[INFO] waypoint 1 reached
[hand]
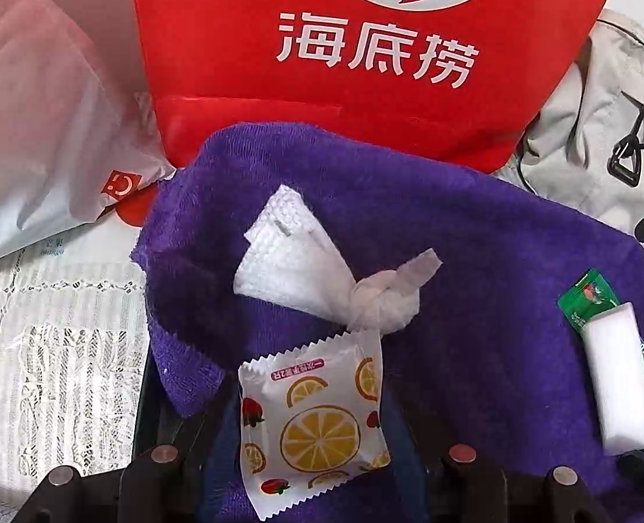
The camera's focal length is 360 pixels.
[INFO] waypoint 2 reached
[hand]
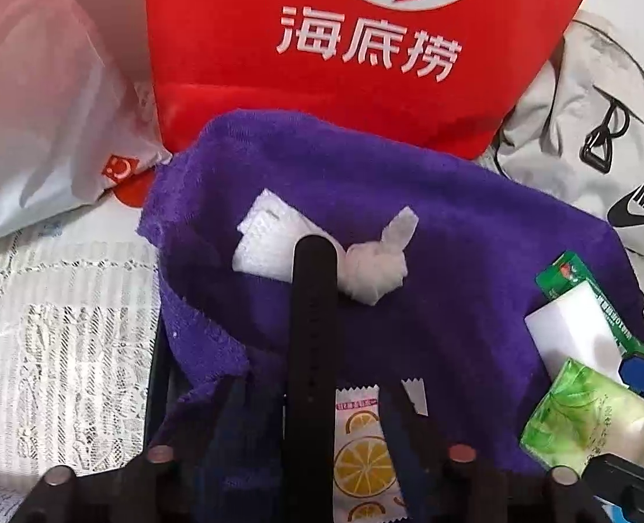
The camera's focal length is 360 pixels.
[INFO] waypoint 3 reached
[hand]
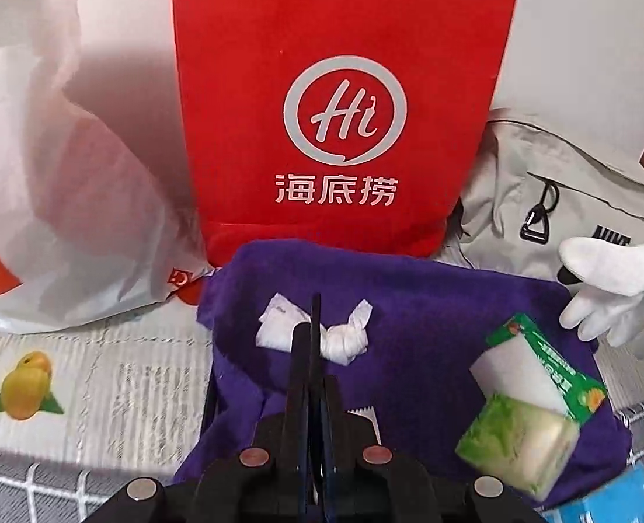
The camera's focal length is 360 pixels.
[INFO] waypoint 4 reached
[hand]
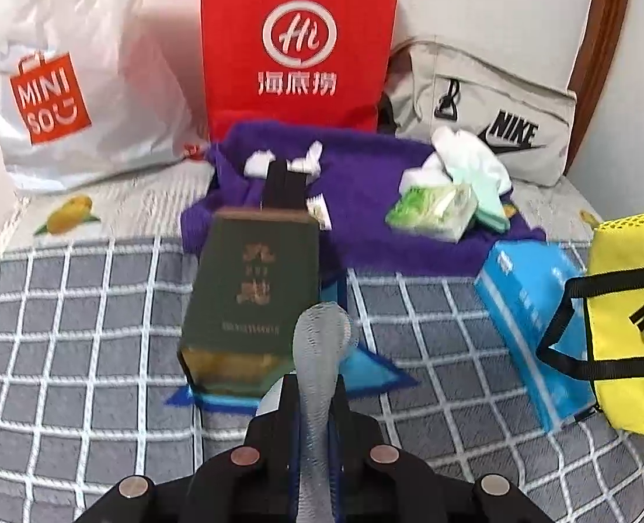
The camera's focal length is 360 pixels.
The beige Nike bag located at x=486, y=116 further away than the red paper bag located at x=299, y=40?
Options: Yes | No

Yes

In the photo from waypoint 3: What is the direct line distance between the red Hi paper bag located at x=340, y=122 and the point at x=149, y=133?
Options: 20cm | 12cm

20cm

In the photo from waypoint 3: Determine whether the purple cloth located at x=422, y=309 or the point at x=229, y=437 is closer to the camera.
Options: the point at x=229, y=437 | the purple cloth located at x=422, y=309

the point at x=229, y=437

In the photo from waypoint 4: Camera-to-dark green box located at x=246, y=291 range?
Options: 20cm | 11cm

20cm

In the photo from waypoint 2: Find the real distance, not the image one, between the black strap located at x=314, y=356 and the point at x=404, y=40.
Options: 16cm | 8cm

16cm

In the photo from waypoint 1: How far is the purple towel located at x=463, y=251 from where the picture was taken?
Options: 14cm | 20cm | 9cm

20cm

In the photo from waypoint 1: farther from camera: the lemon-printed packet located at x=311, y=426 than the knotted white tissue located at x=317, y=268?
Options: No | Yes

No

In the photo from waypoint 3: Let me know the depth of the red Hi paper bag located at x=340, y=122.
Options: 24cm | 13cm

24cm

